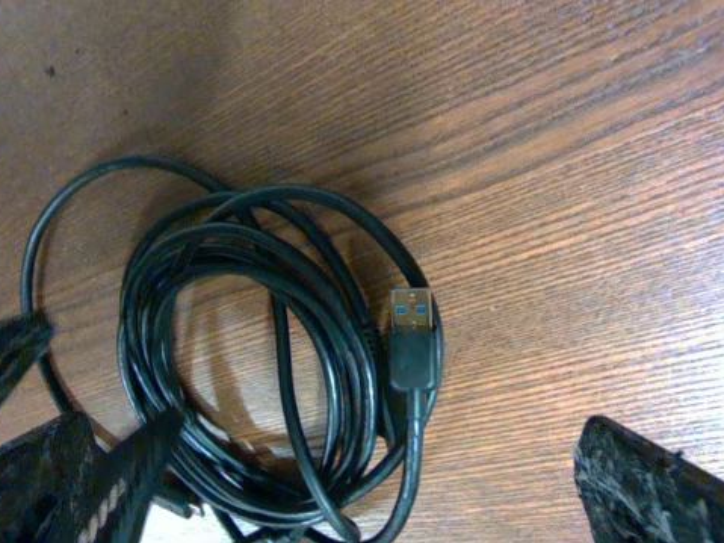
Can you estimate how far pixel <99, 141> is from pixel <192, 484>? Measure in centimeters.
approximately 16 centimeters
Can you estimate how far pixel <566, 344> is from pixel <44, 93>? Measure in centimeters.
approximately 26 centimeters
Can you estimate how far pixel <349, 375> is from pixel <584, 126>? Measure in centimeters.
approximately 11 centimeters
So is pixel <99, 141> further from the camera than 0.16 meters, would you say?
yes
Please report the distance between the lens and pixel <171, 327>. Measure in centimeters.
approximately 23 centimeters
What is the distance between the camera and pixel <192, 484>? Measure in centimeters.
approximately 22 centimeters
